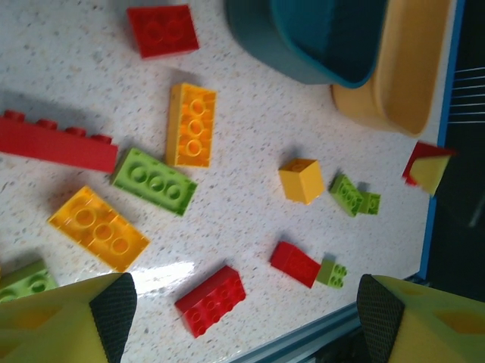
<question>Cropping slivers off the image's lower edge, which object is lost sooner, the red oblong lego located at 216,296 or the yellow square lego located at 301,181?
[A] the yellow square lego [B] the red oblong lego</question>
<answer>[B]</answer>
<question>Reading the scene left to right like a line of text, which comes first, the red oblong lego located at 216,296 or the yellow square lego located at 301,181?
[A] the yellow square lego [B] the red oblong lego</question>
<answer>[B]</answer>
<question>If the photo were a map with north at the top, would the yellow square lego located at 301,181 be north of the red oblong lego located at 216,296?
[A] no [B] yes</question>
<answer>[B]</answer>
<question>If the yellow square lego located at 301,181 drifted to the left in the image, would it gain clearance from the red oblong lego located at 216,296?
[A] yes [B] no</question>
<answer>[B]</answer>
